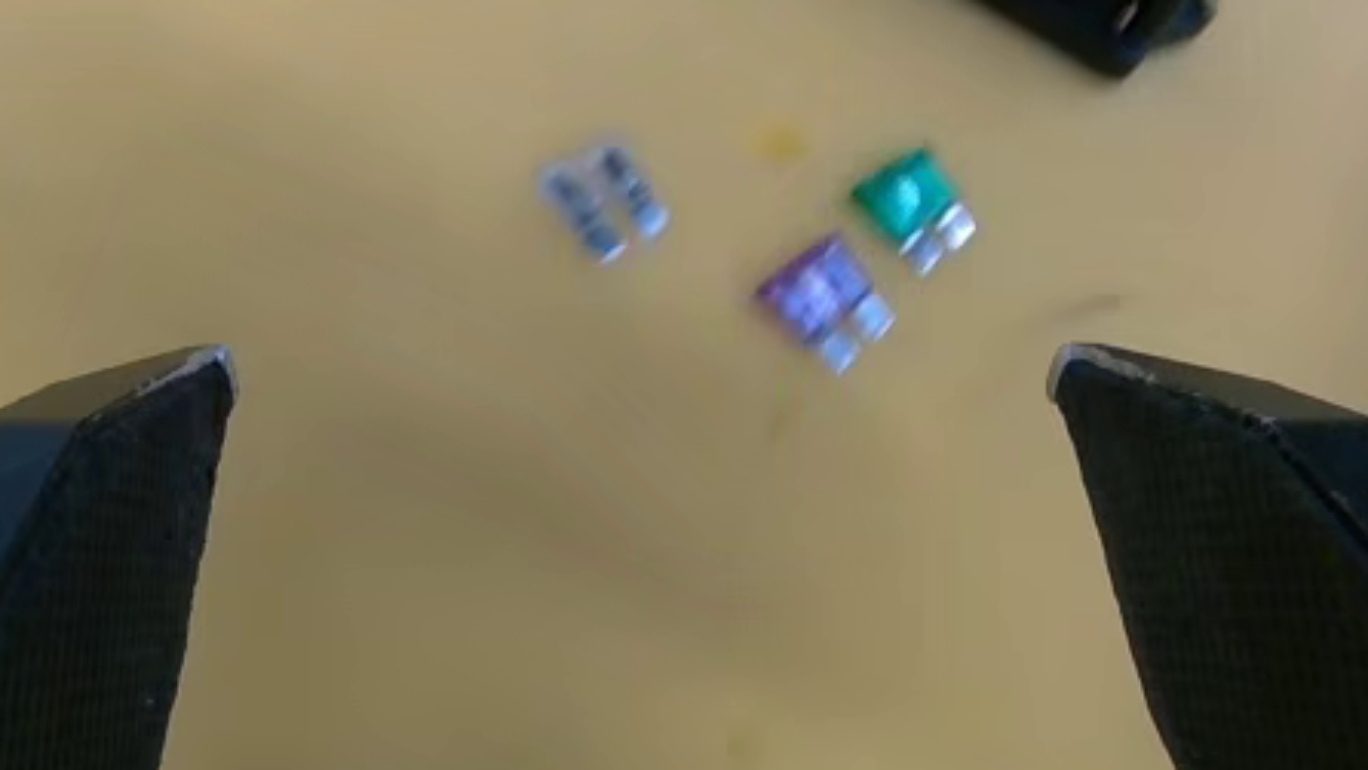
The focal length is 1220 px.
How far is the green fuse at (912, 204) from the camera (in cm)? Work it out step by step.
Physical size: about 1.9 cm
Edges: (885, 167), (947, 252)
Size in the image = sqrt((947 - 885)^2 + (252 - 167)^2) = 105 px
Distance = focal length * physical size / size in the image = 1220 * 1.9 / 105 = 22.1 cm
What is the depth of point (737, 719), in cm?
14.6
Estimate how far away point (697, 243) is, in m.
0.209
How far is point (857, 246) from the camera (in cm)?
21.4
